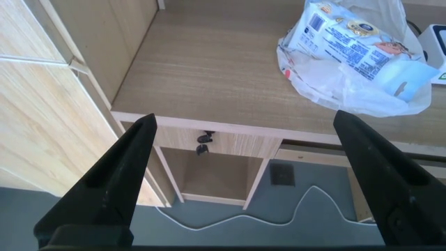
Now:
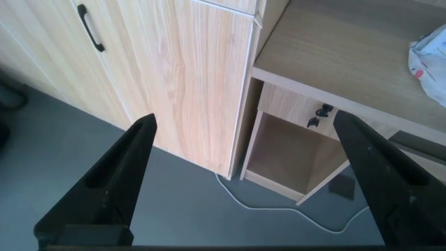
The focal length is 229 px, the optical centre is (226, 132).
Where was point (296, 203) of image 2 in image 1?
[243, 208]
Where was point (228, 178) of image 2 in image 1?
[168, 206]
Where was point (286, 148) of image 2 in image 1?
[218, 156]
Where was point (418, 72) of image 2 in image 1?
[287, 72]
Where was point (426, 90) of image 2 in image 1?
[297, 89]
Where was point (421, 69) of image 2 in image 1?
[288, 68]
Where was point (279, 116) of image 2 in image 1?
[172, 146]
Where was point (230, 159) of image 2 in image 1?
[154, 192]
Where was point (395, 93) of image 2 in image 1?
[269, 100]
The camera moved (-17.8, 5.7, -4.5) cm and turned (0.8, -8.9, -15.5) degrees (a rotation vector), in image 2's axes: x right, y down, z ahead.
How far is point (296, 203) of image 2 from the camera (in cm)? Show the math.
Match in image 1: (243, 208)
Lens distortion: small
Corrected for the turn = (243, 208) rotated by (-0.8, 8.9, 15.5) degrees = (257, 220)
Shift in x = 257 − 296 = -39 px
Pixels from centre = 257 − 226 = 31 px
Depth = (focal length × move right − pixels from centre × move ahead) ÷ shift = (229 × (-17.8) − 31 × (-4.5)) ÷ (-39) = (-4076.2 − (-139.5)) ÷ (-39) = -3936.7 ÷ (-39) = 100.9 cm
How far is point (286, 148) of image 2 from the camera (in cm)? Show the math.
Match in image 1: (218, 156)
Lens distortion: small
Corrected for the turn = (218, 156) rotated by (-0.8, 8.9, 15.5) degrees = (247, 161)
Shift in x = 247 − 286 = -39 px
Pixels from centre = 247 − 226 = 21 px
Depth = (focal length × move right − pixels from centre × move ahead) ÷ shift = (229 × (-17.8) − 21 × (-4.5)) ÷ (-39) = (-4076.2 − (-94.5)) ÷ (-39) = -3981.7 ÷ (-39) = 102.1 cm
